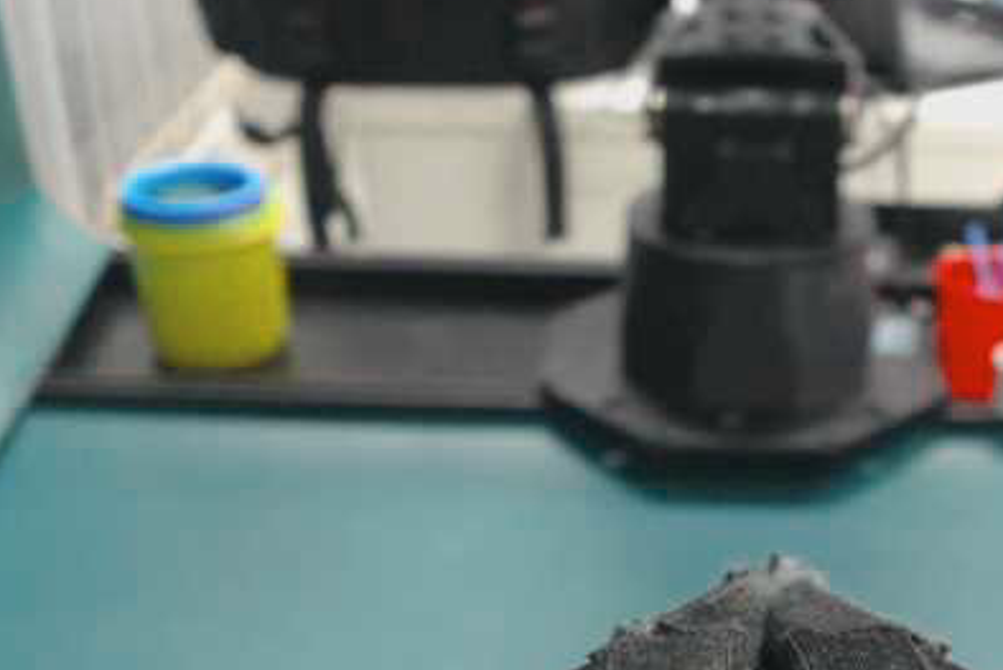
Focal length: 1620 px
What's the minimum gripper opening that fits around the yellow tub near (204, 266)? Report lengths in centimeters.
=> It measures about 8.1cm.
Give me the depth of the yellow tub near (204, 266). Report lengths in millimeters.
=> Close to 879mm.
